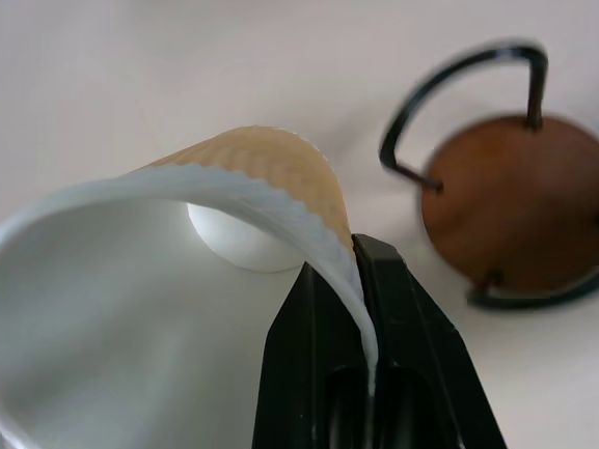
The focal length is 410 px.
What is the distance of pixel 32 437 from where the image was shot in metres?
0.07

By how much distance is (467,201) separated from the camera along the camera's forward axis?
242 mm

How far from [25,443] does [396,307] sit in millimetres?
65

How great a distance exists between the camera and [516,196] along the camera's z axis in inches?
9.11

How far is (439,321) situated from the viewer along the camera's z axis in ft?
0.21

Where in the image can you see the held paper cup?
(126, 310)

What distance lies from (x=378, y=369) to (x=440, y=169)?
0.684 feet

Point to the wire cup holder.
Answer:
(524, 200)

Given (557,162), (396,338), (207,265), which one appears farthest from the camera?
(557,162)

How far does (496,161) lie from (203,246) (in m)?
0.18

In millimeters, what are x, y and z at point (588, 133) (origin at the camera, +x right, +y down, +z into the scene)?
(155, -49, 216)

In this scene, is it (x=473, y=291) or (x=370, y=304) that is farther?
(x=473, y=291)

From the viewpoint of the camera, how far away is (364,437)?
6.4 centimetres

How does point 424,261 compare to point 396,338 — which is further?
point 424,261

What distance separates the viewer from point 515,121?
23.0cm

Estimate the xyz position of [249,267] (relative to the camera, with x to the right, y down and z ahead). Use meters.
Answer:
(-0.017, 0.015, 0.143)

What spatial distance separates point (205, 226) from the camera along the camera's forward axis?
0.454 feet

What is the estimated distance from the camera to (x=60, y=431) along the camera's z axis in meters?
0.07

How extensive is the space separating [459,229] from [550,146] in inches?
2.63
